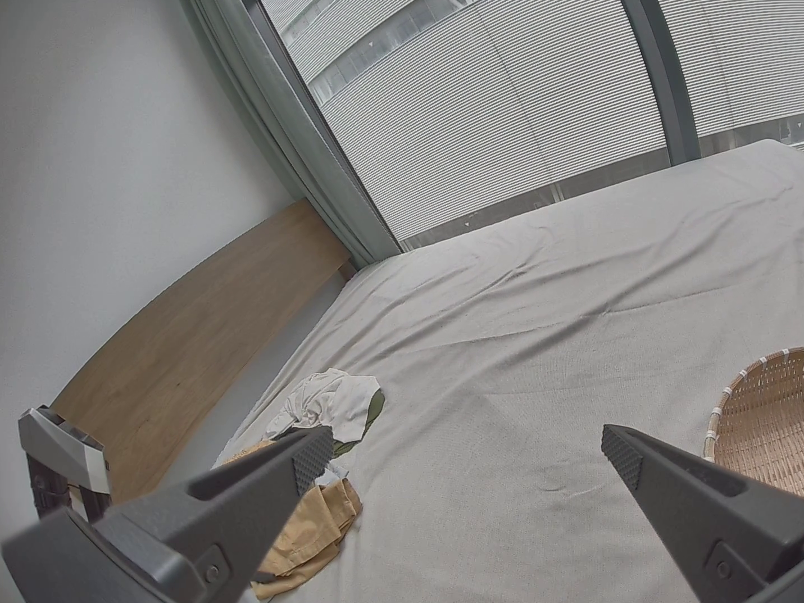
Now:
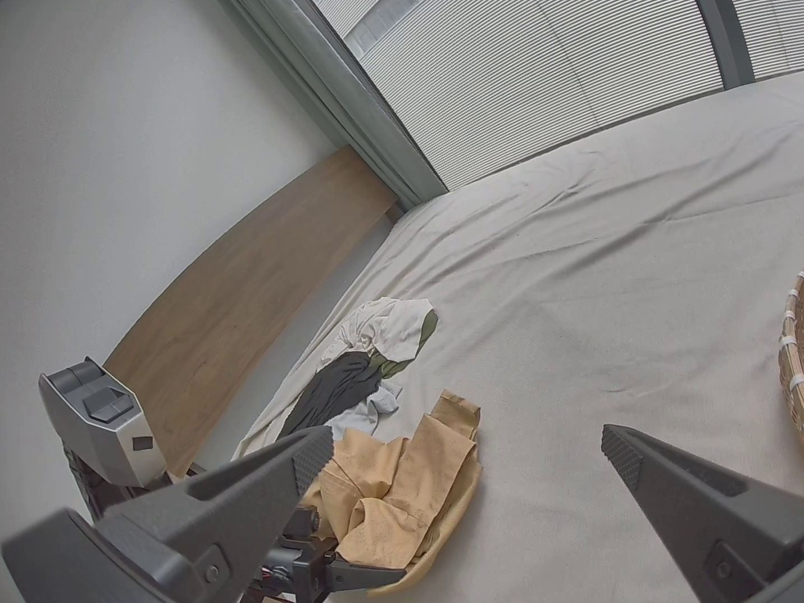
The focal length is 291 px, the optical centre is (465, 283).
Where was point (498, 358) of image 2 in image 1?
[442, 449]
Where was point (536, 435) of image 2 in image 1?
[478, 530]
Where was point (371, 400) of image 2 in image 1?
[318, 484]
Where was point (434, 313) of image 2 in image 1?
[381, 393]
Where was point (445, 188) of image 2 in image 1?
[399, 248]
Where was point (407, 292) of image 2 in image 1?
[354, 364]
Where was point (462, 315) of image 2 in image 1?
[408, 398]
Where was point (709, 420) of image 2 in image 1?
[637, 519]
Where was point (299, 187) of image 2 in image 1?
[251, 240]
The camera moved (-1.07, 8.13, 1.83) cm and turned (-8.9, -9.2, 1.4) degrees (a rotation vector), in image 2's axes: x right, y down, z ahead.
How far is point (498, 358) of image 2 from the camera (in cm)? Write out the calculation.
In image 1: (442, 449)
Lens distortion: too large to triangulate
Depth ≈ 45.5 cm
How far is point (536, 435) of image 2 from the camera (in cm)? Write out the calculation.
In image 1: (478, 530)
Lens distortion: too large to triangulate
Depth ≈ 32.7 cm
